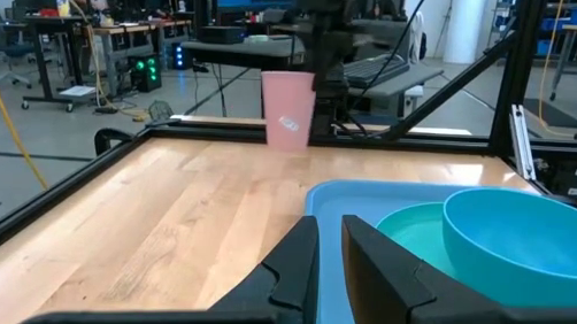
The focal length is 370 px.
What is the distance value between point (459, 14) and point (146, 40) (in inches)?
161.68

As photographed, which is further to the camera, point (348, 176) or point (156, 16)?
point (156, 16)

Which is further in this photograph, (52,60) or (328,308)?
(52,60)

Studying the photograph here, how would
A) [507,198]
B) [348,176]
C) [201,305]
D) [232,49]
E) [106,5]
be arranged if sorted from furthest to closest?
[106,5], [232,49], [348,176], [507,198], [201,305]

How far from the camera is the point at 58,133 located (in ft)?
11.30

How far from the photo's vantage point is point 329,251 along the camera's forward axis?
0.46m

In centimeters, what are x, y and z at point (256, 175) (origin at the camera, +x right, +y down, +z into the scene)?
(-5.6, 2.3, 65.7)

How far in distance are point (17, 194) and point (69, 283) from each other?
253.6 cm

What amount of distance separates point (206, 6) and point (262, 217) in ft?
3.26

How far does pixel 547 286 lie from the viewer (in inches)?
11.07

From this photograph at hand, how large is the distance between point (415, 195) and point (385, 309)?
1.724 feet

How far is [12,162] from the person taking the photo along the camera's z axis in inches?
113.69

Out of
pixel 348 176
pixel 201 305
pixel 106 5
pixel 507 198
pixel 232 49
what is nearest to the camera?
pixel 201 305

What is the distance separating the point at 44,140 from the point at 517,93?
365.2 cm

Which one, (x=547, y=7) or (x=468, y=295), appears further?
(x=547, y=7)

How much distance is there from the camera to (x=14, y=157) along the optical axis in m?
2.96

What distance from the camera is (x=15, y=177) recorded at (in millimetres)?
2637

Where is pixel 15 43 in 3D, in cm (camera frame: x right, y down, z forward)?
(-376.8, -164.2, 511.1)

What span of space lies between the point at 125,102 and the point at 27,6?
1.33 m

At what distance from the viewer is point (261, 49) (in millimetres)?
1256

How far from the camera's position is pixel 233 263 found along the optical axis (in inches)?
16.87

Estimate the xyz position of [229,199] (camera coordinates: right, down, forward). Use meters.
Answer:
(-0.091, 0.057, 0.573)

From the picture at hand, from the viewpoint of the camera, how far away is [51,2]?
3.90 metres
